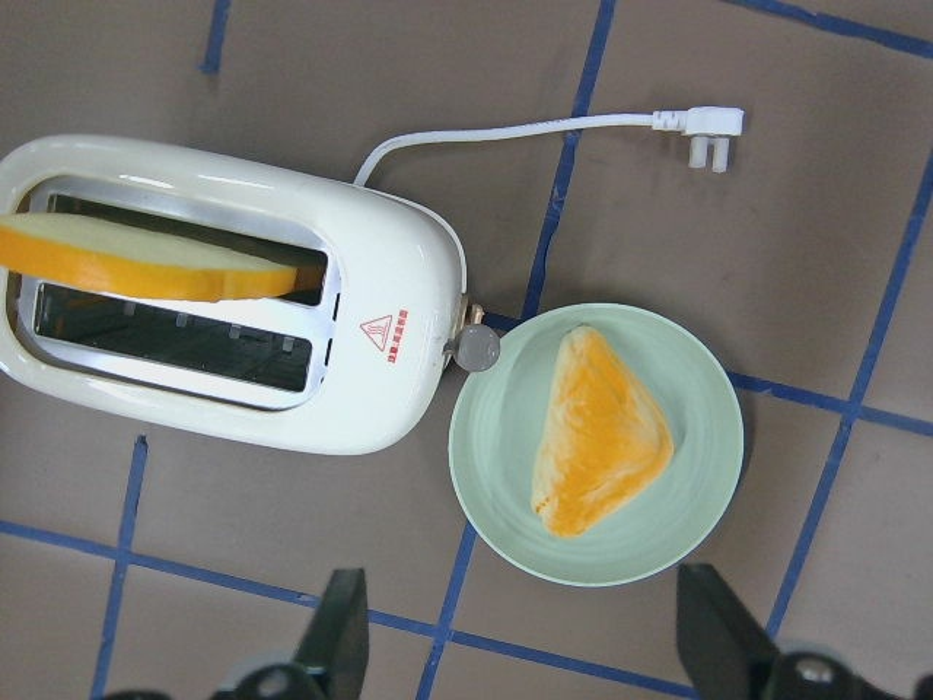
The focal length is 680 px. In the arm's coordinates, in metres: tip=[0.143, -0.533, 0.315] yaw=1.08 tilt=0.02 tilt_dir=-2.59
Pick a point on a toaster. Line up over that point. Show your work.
Toaster: pixel (328, 371)
Spot straight below the gripper: (494, 388)
Offset right in the image: about -0.078 m
Offset up in the image: about 0.034 m
Image right, in the arm's axes = (cos(yaw), sin(yaw)) = (cos(1.08), sin(1.08)) = (0.471, 0.882)
Image up, in the arm's axes = (-sin(yaw), cos(yaw)) = (-0.882, 0.471)
Move = offset right * image right + offset up * image up = -0.078 * (0.471, 0.882) + 0.034 * (-0.882, 0.471) = (-0.067, -0.053) m
Target = tip + move = (0.143, -0.533) + (-0.067, -0.053) = (0.076, -0.586) m
Distance to move = sqrt((-0.067)^2 + (-0.053)^2) = 0.085 m
Lined up to begin with (within 0.02 m)? 0.085 >= 0.02, so no
